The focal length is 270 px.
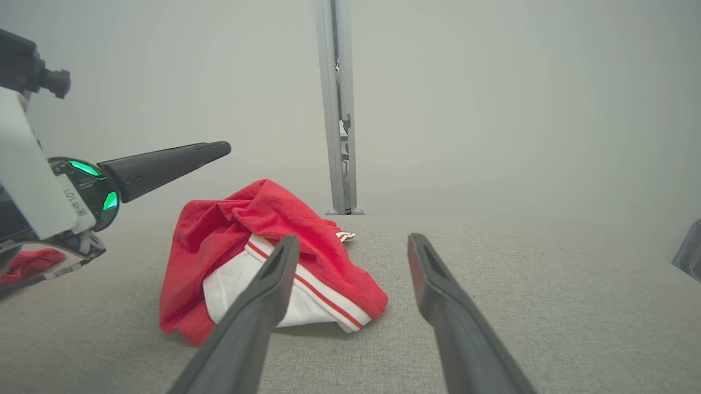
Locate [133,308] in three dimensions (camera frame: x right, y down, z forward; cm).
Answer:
(-22.3, 9.2, 27.5)

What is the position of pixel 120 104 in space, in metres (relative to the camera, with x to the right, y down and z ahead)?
(-0.626, -0.316, 0.718)

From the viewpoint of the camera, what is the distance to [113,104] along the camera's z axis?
2.362ft

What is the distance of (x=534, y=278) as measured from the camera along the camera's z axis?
0.292 m

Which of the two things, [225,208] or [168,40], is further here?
[168,40]

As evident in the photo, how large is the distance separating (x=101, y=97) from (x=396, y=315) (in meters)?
0.956

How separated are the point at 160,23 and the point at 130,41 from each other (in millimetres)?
100

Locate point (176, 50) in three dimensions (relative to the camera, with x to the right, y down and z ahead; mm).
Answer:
(-420, -413, 641)

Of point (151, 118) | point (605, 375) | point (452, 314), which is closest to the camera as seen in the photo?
point (452, 314)

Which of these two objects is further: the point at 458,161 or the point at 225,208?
the point at 458,161

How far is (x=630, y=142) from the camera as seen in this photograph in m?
0.607

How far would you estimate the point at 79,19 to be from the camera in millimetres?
627

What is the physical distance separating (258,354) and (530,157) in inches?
30.54

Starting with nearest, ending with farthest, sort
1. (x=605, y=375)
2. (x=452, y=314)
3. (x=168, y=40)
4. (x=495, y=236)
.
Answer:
(x=452, y=314)
(x=605, y=375)
(x=495, y=236)
(x=168, y=40)

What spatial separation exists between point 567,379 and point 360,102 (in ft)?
2.077

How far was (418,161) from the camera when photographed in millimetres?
707

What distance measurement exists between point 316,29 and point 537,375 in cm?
70.6

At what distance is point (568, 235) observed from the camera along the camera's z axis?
37.7 centimetres

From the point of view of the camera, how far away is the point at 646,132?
59.1 centimetres

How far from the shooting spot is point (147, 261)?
13.97 inches

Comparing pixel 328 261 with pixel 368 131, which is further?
pixel 368 131

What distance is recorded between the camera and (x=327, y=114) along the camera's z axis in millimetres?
679

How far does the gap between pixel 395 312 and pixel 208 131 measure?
71.4cm
